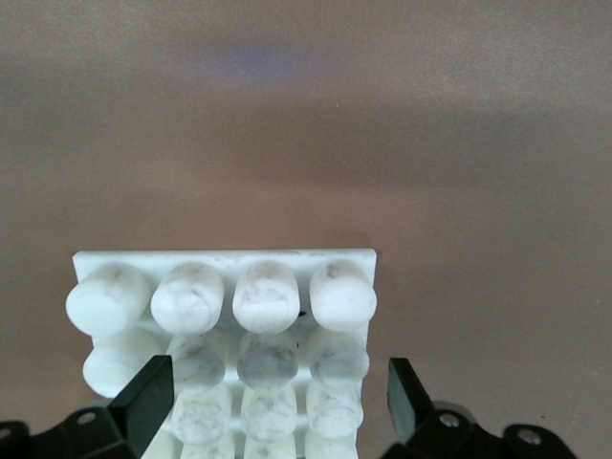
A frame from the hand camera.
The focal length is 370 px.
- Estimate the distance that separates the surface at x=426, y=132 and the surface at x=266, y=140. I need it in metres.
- 0.064 metres.
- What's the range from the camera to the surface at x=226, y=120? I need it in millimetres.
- 141 millimetres.
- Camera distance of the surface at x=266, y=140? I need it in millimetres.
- 145 millimetres.
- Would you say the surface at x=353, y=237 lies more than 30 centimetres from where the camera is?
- No.
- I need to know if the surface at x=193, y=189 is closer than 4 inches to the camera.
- No.
